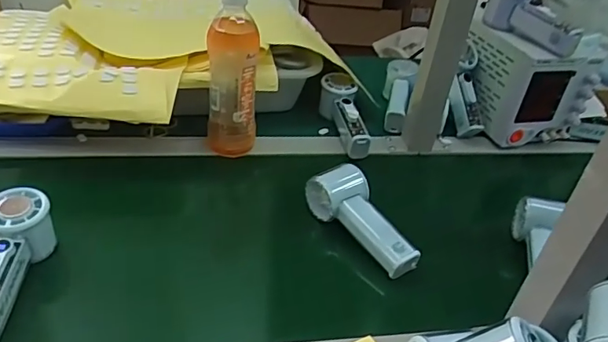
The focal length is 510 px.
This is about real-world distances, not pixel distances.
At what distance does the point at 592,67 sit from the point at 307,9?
185.4cm

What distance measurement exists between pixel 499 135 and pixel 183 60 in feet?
1.576

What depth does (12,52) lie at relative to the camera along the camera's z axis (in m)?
0.627

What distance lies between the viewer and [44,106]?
589 mm

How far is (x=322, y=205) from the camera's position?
23.80 inches

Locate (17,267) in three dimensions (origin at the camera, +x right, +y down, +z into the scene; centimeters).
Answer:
(-26.7, 9.0, 47.8)

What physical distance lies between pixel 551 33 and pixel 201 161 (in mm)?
526

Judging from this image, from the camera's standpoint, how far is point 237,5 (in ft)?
1.965

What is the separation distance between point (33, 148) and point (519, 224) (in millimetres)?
624

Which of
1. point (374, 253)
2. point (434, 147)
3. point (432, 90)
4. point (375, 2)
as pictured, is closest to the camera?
point (374, 253)

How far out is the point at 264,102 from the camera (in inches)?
31.45

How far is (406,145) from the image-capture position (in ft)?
2.427

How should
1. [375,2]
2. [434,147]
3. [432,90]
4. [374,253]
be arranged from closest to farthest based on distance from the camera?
1. [374,253]
2. [432,90]
3. [434,147]
4. [375,2]

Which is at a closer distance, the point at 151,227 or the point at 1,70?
the point at 1,70

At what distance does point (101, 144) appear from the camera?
70.1cm

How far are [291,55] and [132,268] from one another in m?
0.386

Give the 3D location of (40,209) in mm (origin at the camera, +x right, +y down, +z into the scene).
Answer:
(-258, 38, 502)

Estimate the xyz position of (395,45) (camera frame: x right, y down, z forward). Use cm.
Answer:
(24.4, -33.4, 136.6)

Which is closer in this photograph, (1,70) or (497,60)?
(1,70)

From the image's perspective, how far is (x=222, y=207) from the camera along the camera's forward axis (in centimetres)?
74.6

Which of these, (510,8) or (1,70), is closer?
(1,70)

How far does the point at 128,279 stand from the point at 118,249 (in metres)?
0.045

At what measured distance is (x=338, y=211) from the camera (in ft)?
1.937
